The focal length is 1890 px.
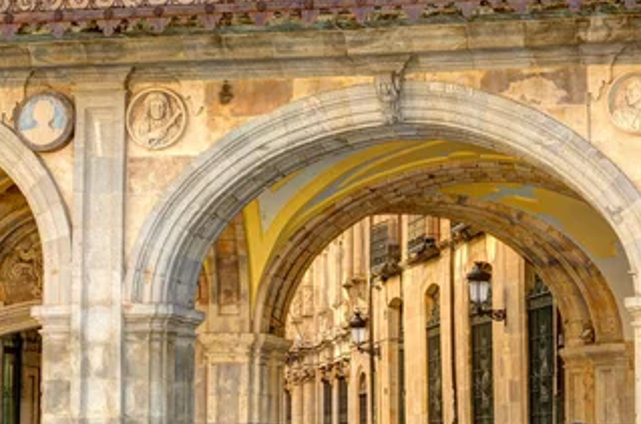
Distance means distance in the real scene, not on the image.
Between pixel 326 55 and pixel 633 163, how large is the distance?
2.61m

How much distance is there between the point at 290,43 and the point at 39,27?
1986 millimetres

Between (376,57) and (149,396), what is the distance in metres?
3.30

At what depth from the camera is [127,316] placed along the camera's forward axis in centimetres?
1542

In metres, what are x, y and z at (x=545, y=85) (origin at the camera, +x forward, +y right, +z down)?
(14.96, 1.78, -1.00)

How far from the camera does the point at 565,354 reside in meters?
23.5

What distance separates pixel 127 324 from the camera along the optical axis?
15448 millimetres

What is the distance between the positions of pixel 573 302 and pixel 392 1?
9655 millimetres

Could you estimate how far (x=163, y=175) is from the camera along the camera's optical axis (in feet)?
50.9

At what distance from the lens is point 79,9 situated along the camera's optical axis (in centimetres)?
1481

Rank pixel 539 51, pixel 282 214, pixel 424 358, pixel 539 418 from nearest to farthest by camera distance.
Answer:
pixel 539 51, pixel 282 214, pixel 539 418, pixel 424 358

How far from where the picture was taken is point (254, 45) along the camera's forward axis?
15238mm

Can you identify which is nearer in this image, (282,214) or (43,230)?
(43,230)

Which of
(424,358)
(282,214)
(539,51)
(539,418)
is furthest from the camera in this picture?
(424,358)

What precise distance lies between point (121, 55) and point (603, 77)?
12.8 feet

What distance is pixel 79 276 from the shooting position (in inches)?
610

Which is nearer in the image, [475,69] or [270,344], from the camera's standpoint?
[475,69]

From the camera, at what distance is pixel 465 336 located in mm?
29136

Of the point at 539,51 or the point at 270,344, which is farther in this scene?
the point at 270,344

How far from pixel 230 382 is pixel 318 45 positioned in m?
6.21

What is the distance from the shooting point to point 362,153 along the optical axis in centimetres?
1922

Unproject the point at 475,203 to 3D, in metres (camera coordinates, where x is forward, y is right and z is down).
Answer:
(22.31, 1.83, -0.10)

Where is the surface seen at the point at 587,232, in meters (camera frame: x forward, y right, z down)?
(22.16, 3.14, 0.24)
